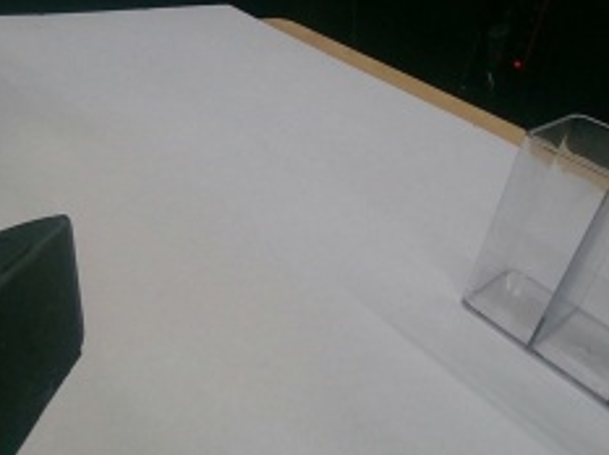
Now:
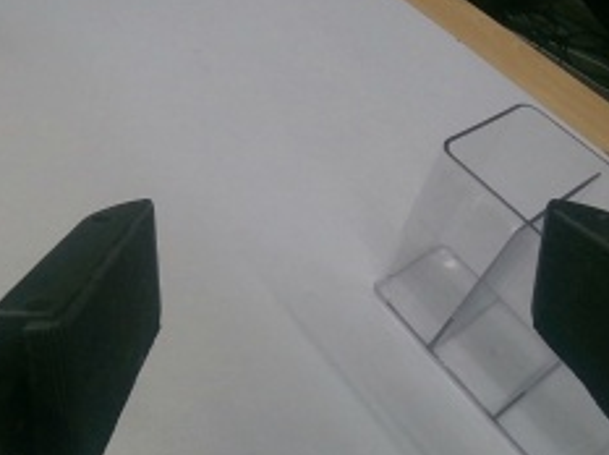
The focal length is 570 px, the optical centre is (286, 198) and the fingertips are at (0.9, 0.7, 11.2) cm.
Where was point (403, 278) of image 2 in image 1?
[487, 294]
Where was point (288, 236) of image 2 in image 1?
[370, 265]
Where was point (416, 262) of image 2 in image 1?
[496, 281]
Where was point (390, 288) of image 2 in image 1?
[477, 302]
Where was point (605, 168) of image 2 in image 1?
out of view
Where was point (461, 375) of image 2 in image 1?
[565, 367]
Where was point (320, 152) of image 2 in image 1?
[381, 205]
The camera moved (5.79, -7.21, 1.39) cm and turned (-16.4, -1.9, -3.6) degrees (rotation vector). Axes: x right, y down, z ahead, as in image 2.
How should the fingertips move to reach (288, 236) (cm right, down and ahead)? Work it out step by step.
In image 1: (370, 265)
Lens distortion: small
Corrected for the turn = (370, 265) rotated by (16.4, 1.9, 3.6) degrees = (391, 106)
Shift in y = 106 - 236 = -130 px
Pixels from centre = 106 - 198 = -92 px
Depth = (focal length · move down - pixels from centre · move ahead) / shift = (570 · (-7.21) - (-92) · 1.39) / (-130) = (-4109.7 - (-127.88)) / (-130) = -3981.82 / (-130) = 30.6 cm
Right of the camera = (x - centre x) · depth / focal length = (288 - 286) · 30.6 / 570 = 0.1 cm
Down from the camera = (y - centre y) · depth / focal length = (236 - 198) · 30.6 / 570 = 2.0 cm
Offset = (right, down, depth) - fingertips = (0.1, 2.0, 30.6) - (0.9, 0.7, 11.2) = (-0.8, 1.3, 19.4) cm
Between the fingers? no
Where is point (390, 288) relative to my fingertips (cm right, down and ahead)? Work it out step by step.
In image 1: (477, 302)
Lens distortion: small
Corrected for the turn = (477, 302) rotated by (16.4, 1.9, 3.6) degrees = (494, 150)
Shift in y = 150 - 288 = -138 px
Pixels from centre = 150 - 198 = -48 px
Depth = (focal length · move down - pixels from centre · move ahead) / shift = (570 · (-7.21) - (-48) · 1.39) / (-138) = (-4109.7 - (-66.72)) / (-138) = -4042.98 / (-138) = 29.3 cm
Right of the camera = (x - centre x) · depth / focal length = (390 - 286) · 29.3 / 570 = 5.3 cm
Down from the camera = (y - centre y) · depth / focal length = (288 - 198) · 29.3 / 570 = 4.6 cm
Offset = (right, down, depth) - fingertips = (5.3, 4.6, 29.3) - (0.9, 0.7, 11.2) = (4.4, 3.9, 18.1) cm
Between the fingers? no
